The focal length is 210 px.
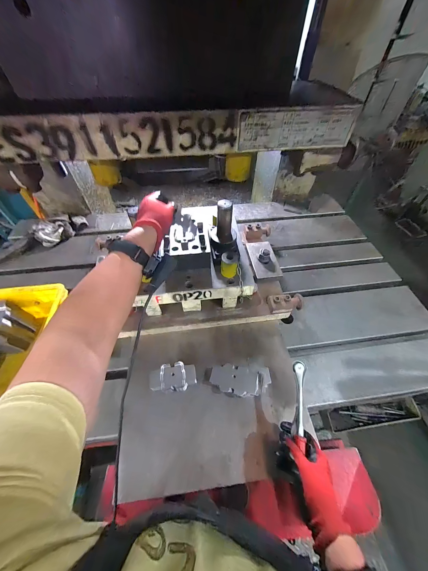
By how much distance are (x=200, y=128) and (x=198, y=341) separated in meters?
0.49

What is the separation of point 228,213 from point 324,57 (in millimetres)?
874

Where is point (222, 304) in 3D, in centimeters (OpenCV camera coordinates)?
(2.3, 5.6, 61.3)

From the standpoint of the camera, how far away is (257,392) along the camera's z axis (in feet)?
1.66

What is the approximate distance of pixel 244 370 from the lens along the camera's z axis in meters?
0.53

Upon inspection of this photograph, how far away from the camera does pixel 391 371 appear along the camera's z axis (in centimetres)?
58.4

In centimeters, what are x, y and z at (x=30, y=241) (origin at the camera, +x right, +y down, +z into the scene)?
(-73.1, -17.8, 85.0)

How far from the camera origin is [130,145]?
0.27m

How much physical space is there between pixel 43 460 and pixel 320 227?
41.31 inches

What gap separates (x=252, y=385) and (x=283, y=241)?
57.9cm

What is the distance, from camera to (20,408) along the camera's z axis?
0.20 metres

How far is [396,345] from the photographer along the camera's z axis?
2.019ft

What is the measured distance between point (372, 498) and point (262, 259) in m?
0.59

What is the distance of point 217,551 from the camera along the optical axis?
21.1 cm

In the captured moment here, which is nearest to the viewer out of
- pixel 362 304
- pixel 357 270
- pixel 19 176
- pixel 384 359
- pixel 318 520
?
pixel 19 176

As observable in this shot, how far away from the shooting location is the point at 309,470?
1.187ft

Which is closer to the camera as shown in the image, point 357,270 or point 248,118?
point 248,118

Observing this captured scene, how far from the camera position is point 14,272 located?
2.780 ft

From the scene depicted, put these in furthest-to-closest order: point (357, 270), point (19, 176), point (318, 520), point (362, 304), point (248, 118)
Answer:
point (357, 270)
point (362, 304)
point (318, 520)
point (19, 176)
point (248, 118)

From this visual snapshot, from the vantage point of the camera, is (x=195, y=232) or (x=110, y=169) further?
(x=195, y=232)

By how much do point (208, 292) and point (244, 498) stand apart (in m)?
0.47

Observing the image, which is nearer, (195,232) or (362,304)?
(195,232)

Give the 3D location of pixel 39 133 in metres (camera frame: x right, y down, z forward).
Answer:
(-0.212, -0.185, 0.259)
